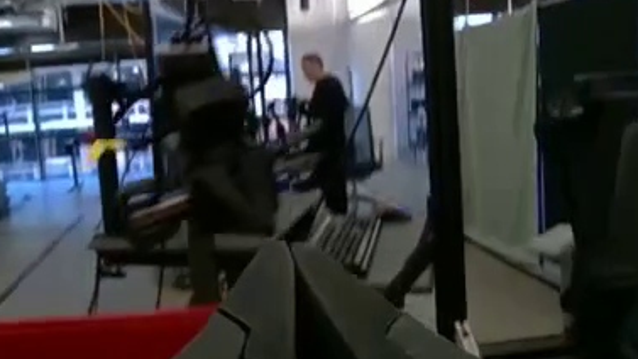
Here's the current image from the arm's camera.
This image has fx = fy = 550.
Quick one: pixel (489, 100) or pixel (288, 39), which is farther out from the camera? Pixel (288, 39).
Quick one: pixel (141, 349) or pixel (549, 78), which is farther out from the camera? Pixel (549, 78).
Quick one: pixel (195, 65) or pixel (496, 331), which is farther out from the camera? Pixel (496, 331).
Give me the direct distance from pixel (141, 349) to pixel (489, 100). 3.89 meters.
